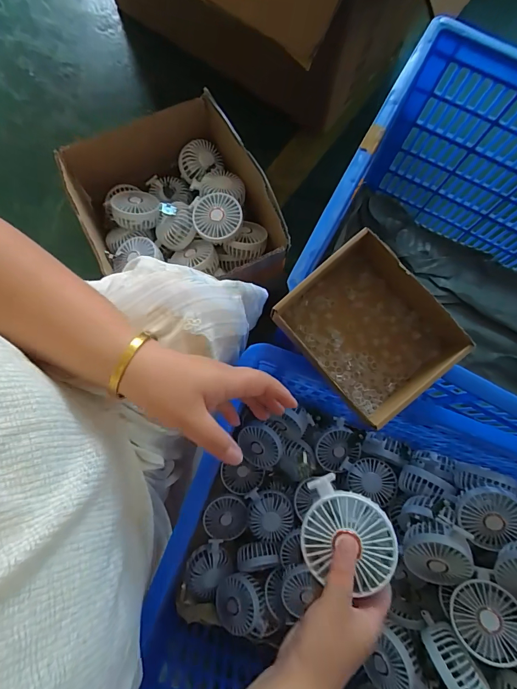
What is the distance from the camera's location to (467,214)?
0.755 meters

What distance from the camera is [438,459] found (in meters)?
0.609

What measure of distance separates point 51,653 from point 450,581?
0.495m

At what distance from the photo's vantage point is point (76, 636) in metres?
0.219

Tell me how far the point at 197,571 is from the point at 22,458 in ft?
1.801

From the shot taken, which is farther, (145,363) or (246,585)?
(246,585)

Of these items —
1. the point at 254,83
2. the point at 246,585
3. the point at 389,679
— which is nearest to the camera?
the point at 389,679

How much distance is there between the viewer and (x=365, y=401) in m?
0.394

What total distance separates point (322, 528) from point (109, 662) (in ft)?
0.645

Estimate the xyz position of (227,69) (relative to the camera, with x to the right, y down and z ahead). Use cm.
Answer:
(-8.3, -73.9, 97.8)

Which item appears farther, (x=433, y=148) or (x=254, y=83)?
(x=254, y=83)

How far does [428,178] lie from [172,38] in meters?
0.772

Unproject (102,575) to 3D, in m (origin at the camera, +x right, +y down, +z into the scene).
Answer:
(-0.109, 0.162, 0.255)

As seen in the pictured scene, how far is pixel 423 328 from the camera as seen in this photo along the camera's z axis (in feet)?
1.352

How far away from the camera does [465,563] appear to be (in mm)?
472

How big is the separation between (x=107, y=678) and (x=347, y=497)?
0.746 ft

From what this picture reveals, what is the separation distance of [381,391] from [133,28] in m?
1.174

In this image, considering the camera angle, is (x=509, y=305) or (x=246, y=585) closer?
(x=246, y=585)

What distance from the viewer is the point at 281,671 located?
0.303 meters

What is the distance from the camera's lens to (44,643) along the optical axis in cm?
20.3

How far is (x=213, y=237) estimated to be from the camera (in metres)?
0.637

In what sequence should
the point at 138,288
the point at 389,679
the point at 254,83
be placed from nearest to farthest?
the point at 138,288 → the point at 389,679 → the point at 254,83

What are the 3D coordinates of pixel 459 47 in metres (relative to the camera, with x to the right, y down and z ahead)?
(0.279, -0.413, 0.505)
